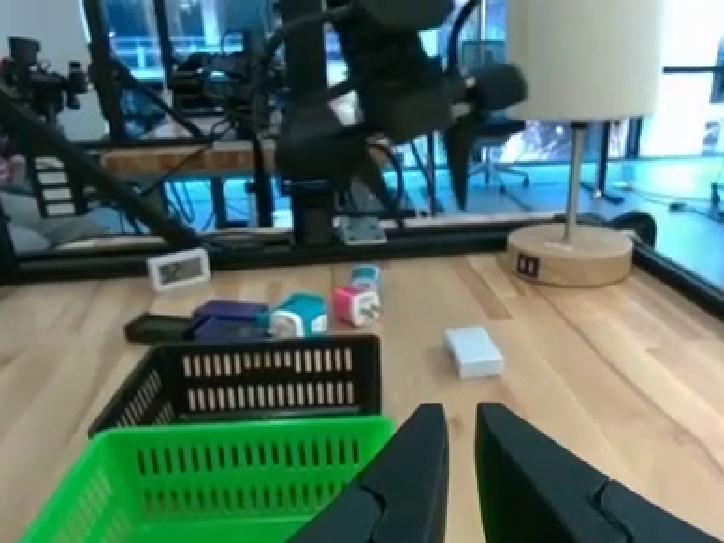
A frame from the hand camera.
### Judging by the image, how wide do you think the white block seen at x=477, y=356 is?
37 mm

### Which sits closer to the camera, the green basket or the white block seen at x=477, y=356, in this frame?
the green basket

